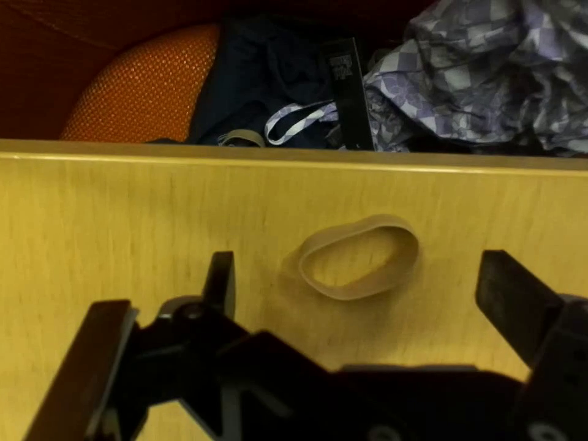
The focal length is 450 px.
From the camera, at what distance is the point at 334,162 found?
183 mm

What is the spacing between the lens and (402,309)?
203 mm

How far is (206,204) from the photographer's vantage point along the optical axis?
0.598ft

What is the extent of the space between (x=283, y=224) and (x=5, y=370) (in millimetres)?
145

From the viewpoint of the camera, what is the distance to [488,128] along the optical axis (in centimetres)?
31.6

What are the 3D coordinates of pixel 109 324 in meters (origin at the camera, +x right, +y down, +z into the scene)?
(-0.043, 0.024, 0.104)

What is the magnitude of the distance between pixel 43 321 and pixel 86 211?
5.7 cm

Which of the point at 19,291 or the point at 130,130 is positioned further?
the point at 130,130

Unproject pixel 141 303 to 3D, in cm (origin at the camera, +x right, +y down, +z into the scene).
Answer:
(-6.7, 3.6, 19.5)

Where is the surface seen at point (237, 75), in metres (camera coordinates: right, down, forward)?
(-0.056, -0.143, 0.440)

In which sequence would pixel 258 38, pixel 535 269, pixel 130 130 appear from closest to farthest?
pixel 535 269 < pixel 258 38 < pixel 130 130

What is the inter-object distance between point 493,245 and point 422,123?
17.5 centimetres

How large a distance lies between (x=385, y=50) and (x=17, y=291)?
1.100 ft

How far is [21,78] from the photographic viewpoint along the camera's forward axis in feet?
1.183

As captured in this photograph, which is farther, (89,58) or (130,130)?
(130,130)

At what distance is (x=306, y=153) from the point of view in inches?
7.78

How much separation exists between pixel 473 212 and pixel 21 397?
0.221 meters

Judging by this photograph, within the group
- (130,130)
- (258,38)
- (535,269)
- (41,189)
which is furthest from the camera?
(130,130)

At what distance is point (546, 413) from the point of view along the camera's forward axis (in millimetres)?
76

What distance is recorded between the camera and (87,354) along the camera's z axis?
3.70 inches

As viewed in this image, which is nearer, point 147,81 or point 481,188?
point 481,188

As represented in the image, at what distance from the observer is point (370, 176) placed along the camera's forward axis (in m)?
0.183

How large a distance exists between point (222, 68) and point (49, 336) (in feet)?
1.048
